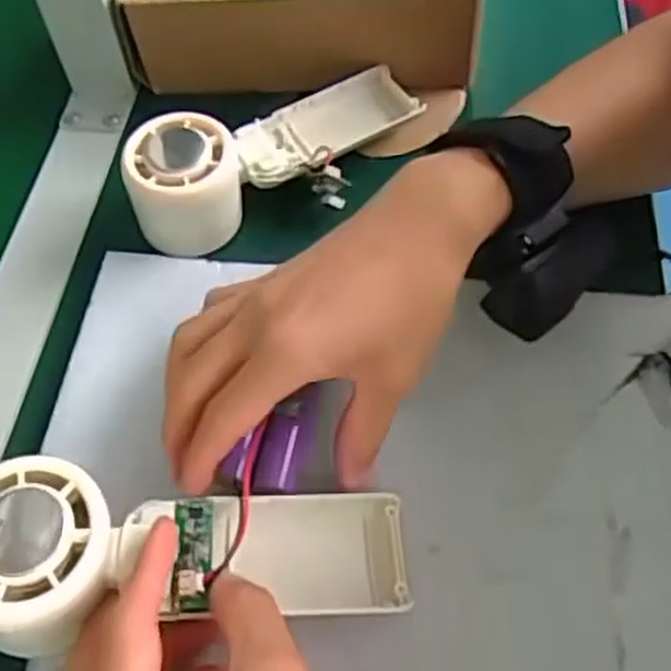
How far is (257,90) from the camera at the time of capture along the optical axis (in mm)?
462

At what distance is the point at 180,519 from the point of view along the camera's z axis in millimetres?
313

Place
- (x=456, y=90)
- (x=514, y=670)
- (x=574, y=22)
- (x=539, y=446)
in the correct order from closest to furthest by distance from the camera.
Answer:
1. (x=514, y=670)
2. (x=539, y=446)
3. (x=456, y=90)
4. (x=574, y=22)

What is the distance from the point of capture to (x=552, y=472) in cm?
34.3

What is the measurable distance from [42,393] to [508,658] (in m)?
0.22

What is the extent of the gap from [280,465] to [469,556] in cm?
8.2

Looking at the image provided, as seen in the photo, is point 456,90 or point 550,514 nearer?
point 550,514

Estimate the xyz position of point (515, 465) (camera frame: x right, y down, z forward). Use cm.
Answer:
(7.3, 5.1, 34.4)

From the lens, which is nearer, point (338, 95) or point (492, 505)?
point (492, 505)

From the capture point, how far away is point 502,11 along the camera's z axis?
1074 mm

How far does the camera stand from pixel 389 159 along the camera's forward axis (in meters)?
0.44

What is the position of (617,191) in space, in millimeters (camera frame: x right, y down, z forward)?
(139, -73, 393)

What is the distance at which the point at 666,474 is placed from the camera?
1.119 feet

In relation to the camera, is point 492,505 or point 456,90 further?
point 456,90

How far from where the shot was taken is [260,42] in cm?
42.8

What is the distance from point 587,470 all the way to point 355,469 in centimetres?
9.5

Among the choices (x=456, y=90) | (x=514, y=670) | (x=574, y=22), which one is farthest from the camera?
(x=574, y=22)

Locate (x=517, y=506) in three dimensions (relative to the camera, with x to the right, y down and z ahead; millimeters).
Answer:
(72, 66, 338)

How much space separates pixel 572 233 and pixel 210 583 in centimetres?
20.9

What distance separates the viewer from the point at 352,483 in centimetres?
33.4

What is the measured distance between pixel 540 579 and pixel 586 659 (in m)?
0.03

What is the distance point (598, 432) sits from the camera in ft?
1.15

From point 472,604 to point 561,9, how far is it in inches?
39.23
